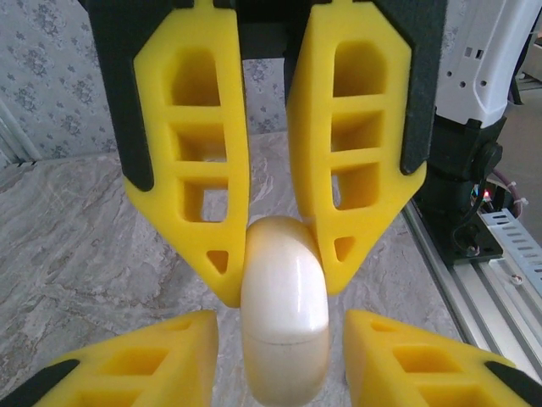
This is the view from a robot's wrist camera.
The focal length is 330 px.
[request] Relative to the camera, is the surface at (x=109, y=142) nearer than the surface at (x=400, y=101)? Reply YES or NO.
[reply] NO.
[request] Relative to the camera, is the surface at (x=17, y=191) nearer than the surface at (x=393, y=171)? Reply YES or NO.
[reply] NO.
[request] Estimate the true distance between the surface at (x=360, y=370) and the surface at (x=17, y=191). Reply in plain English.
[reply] They're about 27.3 inches apart.
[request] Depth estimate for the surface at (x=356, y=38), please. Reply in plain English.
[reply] 2.5 inches.
